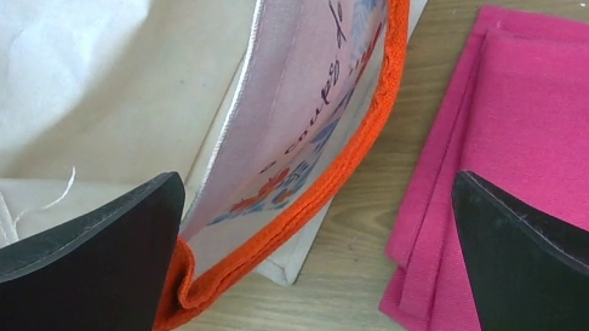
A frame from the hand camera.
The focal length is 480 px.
Estimate how much forward motion is left before the fingertips come level with the pink cloth at column 579, row 118. [inches] No need to be exact. Just the number.
4
How far away from the fingertips is the canvas bag at column 159, row 27 in inches? No need to be exact. Just the number.
8
Does the end effector need a leftward or rightward shift to align with the pink cloth at column 579, row 118?
right
